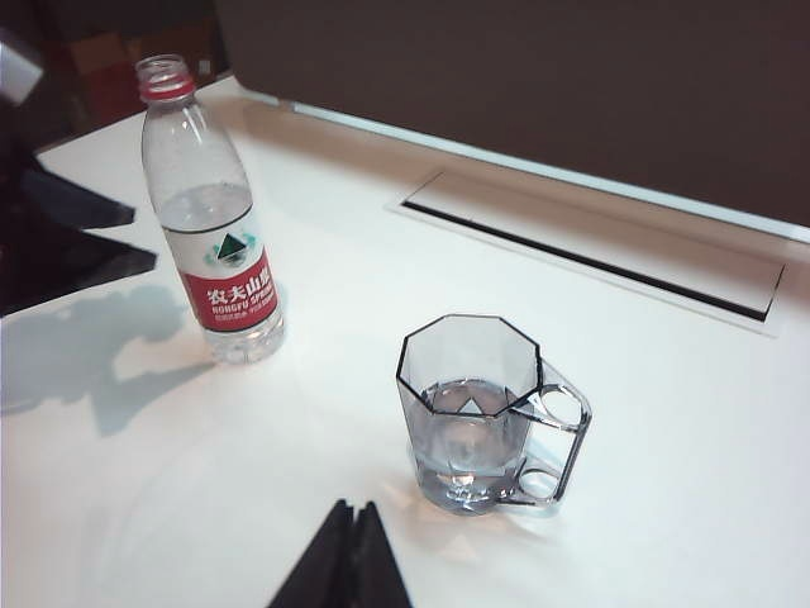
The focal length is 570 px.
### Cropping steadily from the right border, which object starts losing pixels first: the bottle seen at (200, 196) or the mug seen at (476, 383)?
the mug

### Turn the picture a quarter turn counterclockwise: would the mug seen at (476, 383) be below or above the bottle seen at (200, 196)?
above

